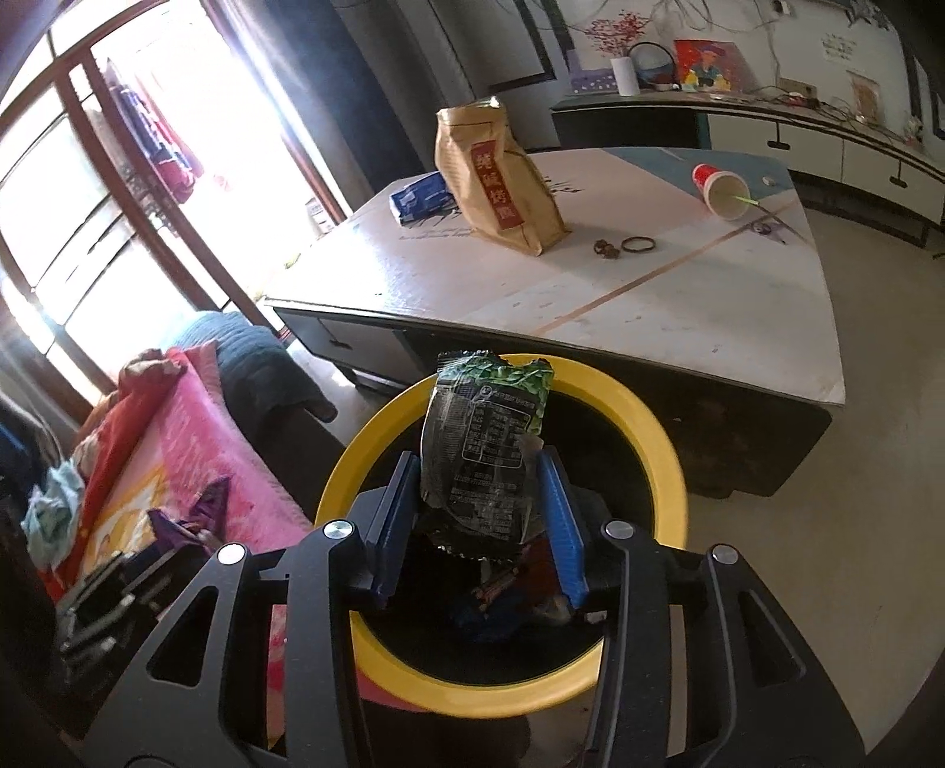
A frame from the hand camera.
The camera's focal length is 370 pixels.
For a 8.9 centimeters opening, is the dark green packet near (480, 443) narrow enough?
Yes
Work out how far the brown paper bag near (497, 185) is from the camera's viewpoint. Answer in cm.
Around 46.6 centimeters
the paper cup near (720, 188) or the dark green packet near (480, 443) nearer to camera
The dark green packet
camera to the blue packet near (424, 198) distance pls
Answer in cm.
Around 81.9 centimeters
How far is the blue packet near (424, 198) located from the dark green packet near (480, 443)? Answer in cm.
Around 84.5 centimeters
